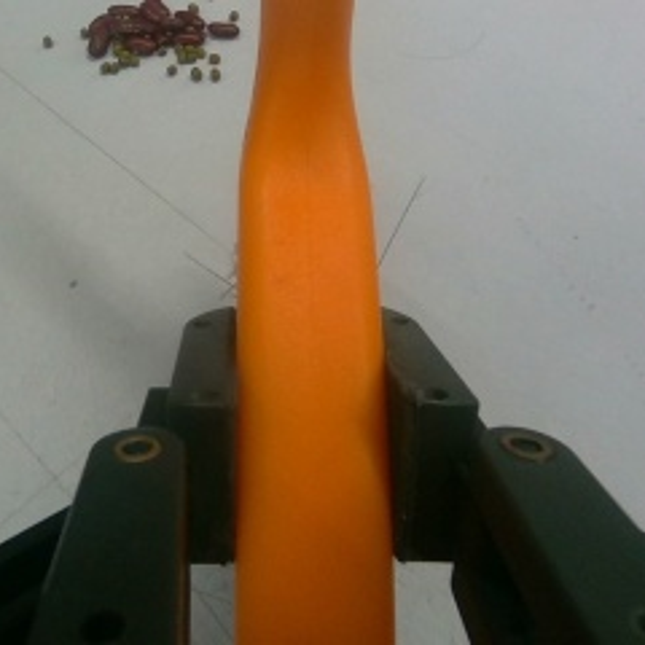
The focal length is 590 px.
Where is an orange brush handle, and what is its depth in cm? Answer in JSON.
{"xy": [313, 503], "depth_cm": 7.9}
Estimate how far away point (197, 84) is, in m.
0.254
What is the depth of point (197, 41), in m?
0.264
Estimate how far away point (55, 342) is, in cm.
19.1
